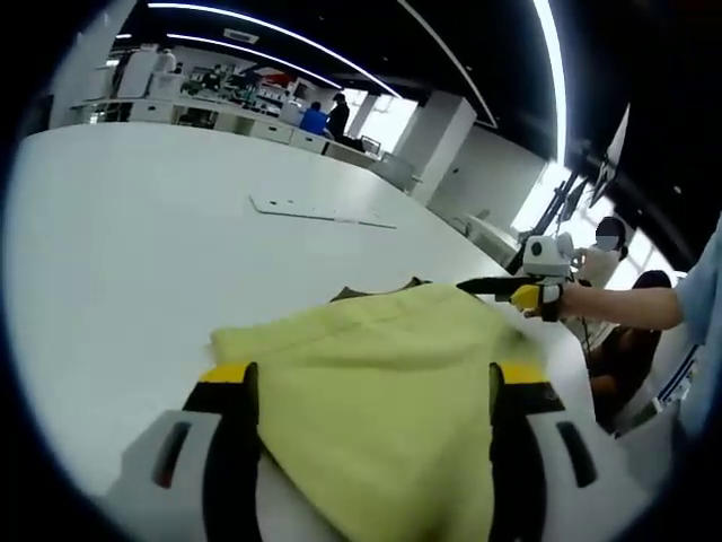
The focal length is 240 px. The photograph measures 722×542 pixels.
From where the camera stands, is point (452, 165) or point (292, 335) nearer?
point (292, 335)

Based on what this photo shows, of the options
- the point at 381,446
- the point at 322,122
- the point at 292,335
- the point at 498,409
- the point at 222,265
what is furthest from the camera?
the point at 322,122

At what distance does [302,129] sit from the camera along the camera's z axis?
209.8cm

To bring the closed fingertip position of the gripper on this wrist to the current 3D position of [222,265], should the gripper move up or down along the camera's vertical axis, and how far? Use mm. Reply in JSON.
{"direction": "up", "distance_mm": 50}

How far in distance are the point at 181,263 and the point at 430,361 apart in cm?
22.8

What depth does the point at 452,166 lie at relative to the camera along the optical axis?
15.312 ft

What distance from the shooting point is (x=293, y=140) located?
1949mm

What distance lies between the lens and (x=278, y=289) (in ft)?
0.623

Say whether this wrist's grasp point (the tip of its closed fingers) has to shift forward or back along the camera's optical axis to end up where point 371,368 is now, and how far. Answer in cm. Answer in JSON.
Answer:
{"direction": "forward", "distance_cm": 3.2}

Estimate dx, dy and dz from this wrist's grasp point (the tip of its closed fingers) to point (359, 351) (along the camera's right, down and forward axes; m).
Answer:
(-0.006, 0.013, 0.041)

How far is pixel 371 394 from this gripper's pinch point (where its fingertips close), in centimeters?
3.6

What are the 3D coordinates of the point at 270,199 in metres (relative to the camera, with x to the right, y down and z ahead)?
(-0.156, -0.101, 0.333)

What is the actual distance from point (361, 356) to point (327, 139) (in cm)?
250.6

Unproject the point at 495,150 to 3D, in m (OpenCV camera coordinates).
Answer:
(2.597, -2.388, 4.070)

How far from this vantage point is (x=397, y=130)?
481.7cm

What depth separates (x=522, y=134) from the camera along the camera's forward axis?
3.464m

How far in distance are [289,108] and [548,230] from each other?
2.683 metres

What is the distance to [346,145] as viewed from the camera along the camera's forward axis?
2557mm

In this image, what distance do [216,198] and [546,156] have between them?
5319 millimetres

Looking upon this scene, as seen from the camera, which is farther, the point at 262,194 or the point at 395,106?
the point at 395,106

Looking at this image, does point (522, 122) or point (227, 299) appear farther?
point (522, 122)

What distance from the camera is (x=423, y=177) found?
4.000 m

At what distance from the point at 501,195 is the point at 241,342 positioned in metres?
5.020

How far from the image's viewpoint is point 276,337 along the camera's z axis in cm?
14.3

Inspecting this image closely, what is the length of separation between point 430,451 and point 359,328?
11.0 centimetres

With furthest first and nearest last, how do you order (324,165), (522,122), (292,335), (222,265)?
1. (522,122)
2. (324,165)
3. (222,265)
4. (292,335)

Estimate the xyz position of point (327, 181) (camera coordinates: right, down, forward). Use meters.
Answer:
(-0.110, -0.210, 0.565)
